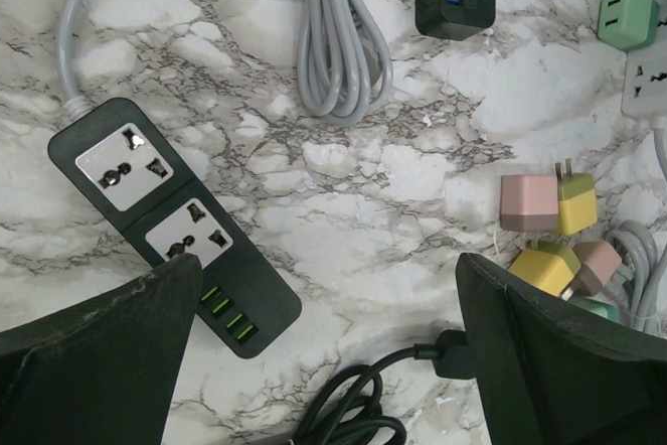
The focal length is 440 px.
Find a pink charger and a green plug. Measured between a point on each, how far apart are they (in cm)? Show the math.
Pink charger: at (530, 190), depth ≈ 34.2 cm
Green plug: at (628, 21), depth ≈ 37.8 cm
Gap across the image ≈ 18.1 cm
Depth gap = 37.8 - 34.2 = 3.6 cm
Distance = √(gap across the image² + depth gap²) = √(18.1² + 3.6²) = 18.5 cm
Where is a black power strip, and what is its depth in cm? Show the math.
Pixel: (112, 153)
Opposite edges: (81, 119), (279, 335)
Size in pixels = √((279 - 81)² + (335 - 119)²) = 293 px
True size ≈ 15.8 cm
Distance from the camera = focal length · true size / size in pixels = 440 · 15.8 / 293 = 23.7 cm
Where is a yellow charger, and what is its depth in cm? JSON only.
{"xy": [544, 266], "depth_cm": 34.2}
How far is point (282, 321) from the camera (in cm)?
26.3
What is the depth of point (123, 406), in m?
0.10
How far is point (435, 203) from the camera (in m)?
0.34
